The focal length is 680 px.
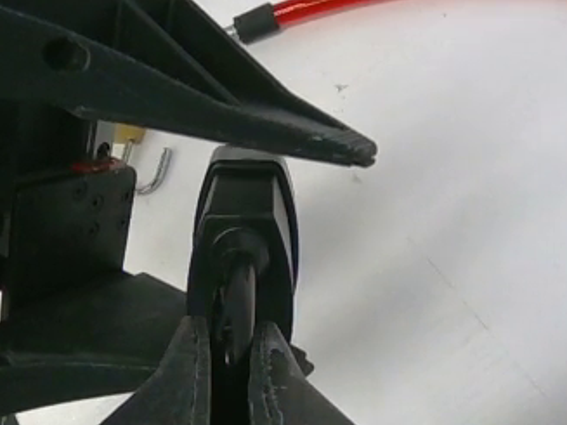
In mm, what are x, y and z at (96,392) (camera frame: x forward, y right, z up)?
(186, -53, -51)

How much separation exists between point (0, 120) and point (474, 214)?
0.26 m

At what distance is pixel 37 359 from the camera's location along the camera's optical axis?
17.6cm

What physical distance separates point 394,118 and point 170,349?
0.30 metres

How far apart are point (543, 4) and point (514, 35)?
2.6 cm

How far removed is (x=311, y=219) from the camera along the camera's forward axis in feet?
1.26

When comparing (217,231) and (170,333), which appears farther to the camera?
(170,333)

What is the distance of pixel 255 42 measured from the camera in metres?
0.44

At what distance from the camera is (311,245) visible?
0.38m

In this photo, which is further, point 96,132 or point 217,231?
point 96,132

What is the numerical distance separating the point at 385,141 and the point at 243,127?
0.24m

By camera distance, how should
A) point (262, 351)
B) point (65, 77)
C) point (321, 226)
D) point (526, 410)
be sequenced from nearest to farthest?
point (262, 351), point (65, 77), point (526, 410), point (321, 226)

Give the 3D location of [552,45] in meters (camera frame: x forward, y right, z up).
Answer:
(0.393, 0.149, 0.092)

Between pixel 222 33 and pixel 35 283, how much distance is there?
3.67 inches

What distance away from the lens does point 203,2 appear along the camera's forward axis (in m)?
0.46

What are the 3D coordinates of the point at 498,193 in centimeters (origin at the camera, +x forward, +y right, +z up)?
(36.6, 11.2, 0.9)

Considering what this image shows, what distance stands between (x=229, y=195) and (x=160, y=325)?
6.2 cm

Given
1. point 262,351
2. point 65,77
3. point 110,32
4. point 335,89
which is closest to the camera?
point 262,351

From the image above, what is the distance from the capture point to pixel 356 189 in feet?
1.26

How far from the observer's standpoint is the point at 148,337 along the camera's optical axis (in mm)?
198

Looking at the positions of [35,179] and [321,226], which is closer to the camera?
[35,179]

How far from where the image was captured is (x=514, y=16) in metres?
0.41

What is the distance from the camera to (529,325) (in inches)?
13.21
